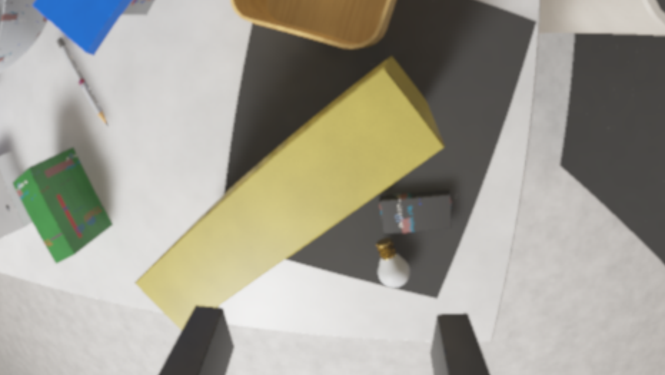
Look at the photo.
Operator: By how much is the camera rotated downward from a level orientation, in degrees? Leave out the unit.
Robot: 67
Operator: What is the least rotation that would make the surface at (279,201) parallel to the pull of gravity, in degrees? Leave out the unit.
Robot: 90
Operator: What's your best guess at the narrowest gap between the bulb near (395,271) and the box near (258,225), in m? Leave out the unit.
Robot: 0.068
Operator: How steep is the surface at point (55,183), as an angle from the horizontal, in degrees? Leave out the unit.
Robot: 90
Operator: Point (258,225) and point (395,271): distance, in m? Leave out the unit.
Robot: 0.162
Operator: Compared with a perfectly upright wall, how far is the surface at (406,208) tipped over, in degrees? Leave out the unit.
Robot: 90
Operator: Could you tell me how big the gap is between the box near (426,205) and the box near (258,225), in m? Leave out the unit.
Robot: 0.039
